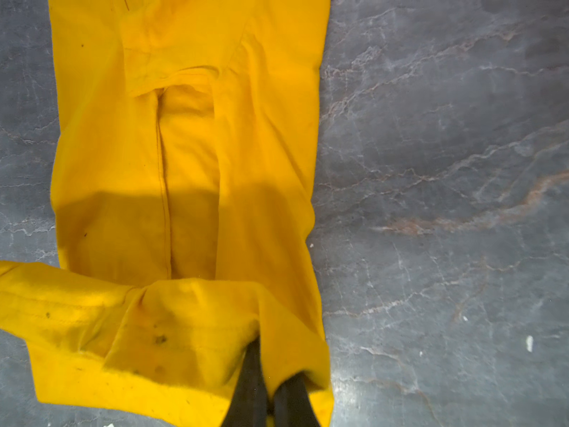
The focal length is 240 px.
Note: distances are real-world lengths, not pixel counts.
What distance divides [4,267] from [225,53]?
197 millimetres

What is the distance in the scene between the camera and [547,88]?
16.2 centimetres

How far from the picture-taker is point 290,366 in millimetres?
74

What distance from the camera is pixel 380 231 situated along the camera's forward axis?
17.3 centimetres

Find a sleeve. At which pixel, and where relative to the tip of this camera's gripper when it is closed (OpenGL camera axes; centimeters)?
(171,67), offset (-8.2, 15.6, -8.4)

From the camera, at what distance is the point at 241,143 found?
0.174 metres

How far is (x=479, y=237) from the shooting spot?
16.5 centimetres

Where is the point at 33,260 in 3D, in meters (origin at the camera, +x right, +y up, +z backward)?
(-0.240, -0.042, -0.212)

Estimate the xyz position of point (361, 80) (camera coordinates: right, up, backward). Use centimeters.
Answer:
(5.5, 8.9, -17.7)

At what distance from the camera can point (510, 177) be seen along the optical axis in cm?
16.3

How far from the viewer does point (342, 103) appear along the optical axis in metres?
0.178

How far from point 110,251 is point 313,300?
0.165 meters

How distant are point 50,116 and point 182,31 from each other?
0.154 m

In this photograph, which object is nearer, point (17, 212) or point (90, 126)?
point (90, 126)

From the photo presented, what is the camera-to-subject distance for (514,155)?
0.536 feet

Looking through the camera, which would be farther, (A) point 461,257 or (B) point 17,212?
(B) point 17,212

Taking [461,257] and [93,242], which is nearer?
[461,257]
